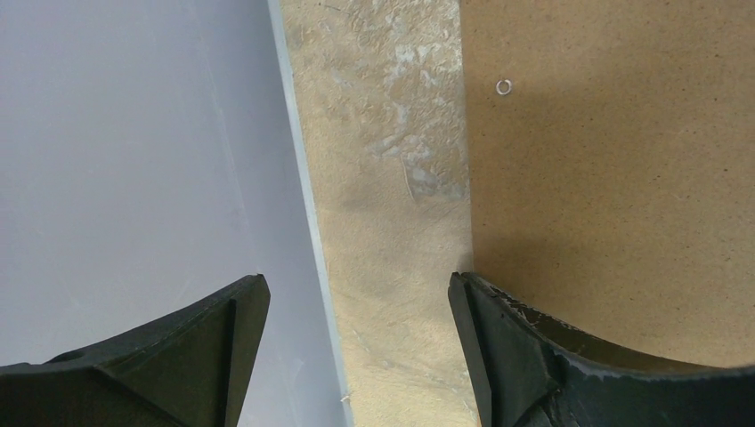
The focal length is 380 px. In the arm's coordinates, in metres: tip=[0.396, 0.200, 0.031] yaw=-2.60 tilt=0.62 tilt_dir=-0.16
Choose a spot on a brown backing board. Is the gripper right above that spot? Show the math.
Brown backing board: pixel (612, 149)
Going straight down, the gripper lands at: (389, 256)
Gap right in the picture ≈ 0.071 m
Gap up in the picture ≈ 0.058 m
Picture right, in the arm's axes = (cos(yaw), sin(yaw)) = (cos(-2.60), sin(-2.60)) = (-0.857, -0.516)
Picture up, in the arm's axes = (-sin(yaw), cos(yaw)) = (0.516, -0.857)
Move = gap right × picture right + gap up × picture up = 0.071 × (-0.857, -0.516) + 0.058 × (0.516, -0.857) = (-0.031, -0.086) m
Goal = tip + move = (0.396, 0.200) + (-0.031, -0.086) = (0.365, 0.114) m
Length of the move = √((-0.031)² + (-0.086)²) = 0.091 m
Lined up (within 0.02 m)? 0.091 ≥ 0.02, so no
